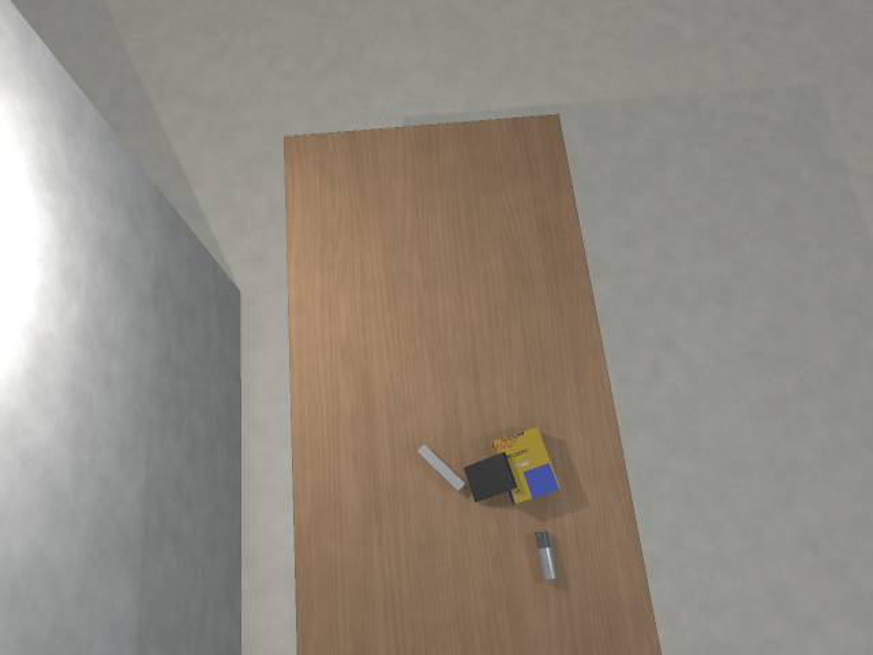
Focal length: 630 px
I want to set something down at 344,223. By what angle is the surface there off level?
0°
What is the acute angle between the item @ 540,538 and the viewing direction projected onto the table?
10°
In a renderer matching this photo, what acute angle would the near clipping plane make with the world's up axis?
72°
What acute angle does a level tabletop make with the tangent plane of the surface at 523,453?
0°
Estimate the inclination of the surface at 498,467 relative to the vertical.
56°
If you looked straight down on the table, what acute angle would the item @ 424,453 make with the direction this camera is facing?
47°
